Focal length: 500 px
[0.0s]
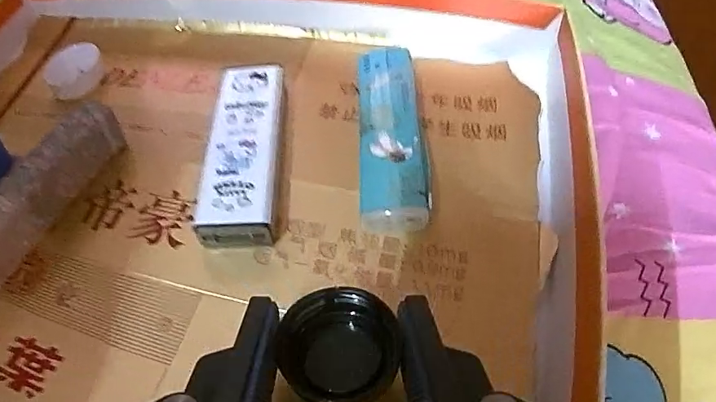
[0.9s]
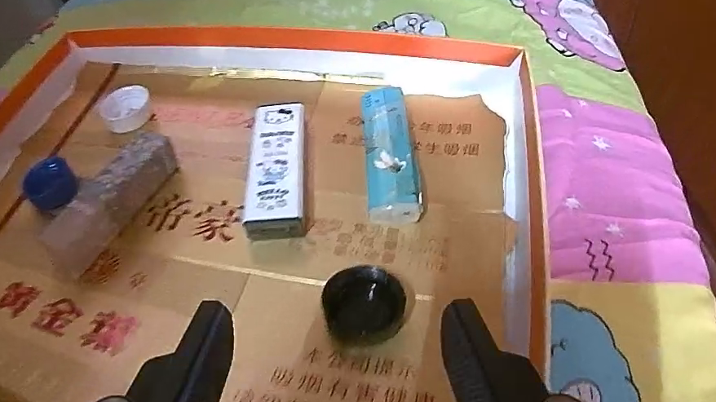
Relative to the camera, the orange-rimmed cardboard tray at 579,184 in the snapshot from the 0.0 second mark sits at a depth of 14.4 cm.
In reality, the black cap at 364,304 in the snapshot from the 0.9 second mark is 3.1 cm wide.
